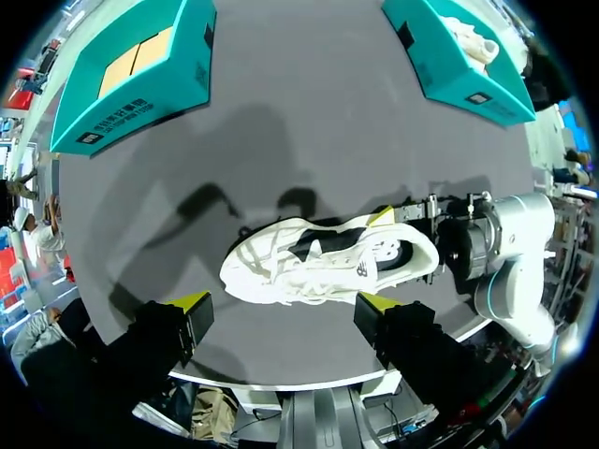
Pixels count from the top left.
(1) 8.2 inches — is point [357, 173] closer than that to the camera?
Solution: nope
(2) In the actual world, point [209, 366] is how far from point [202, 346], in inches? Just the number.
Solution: 2.9
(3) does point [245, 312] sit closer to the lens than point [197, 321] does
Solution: nope
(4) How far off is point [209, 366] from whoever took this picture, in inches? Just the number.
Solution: 14.1
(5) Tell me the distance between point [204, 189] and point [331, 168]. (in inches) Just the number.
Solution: 7.9
